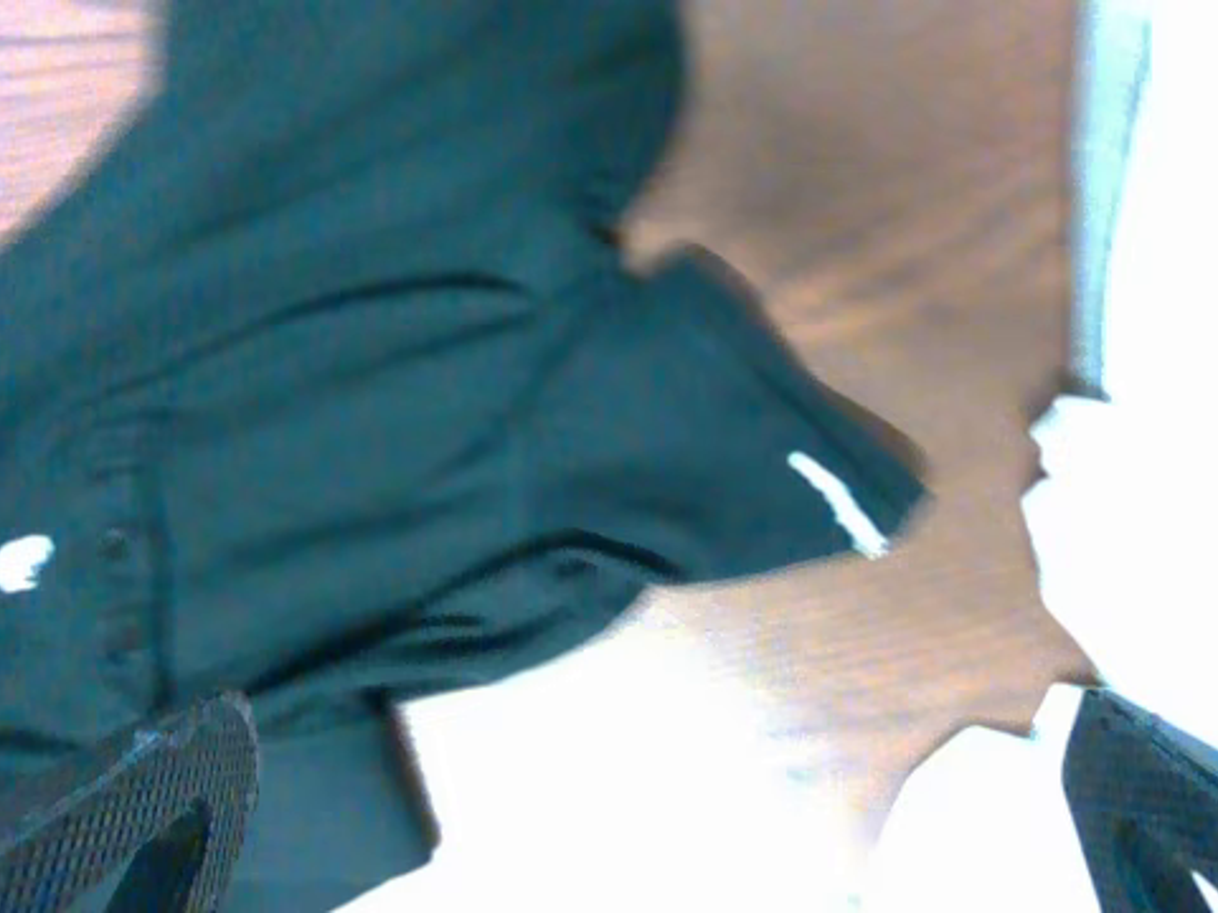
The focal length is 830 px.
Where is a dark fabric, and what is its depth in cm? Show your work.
Location: (364, 432)
Opposite edges: (137, 119), (411, 696)
Apparent size = sqrt((411 - 137)**2 + (696 - 119)**2) = 639 px
Real size ~ 29.5 cm
Distance from the camera = focal length * real size / apparent size = 830 * 29.5 / 639 = 38.3 cm
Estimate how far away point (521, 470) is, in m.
0.35
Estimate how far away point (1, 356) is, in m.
0.37
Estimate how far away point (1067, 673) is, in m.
0.33
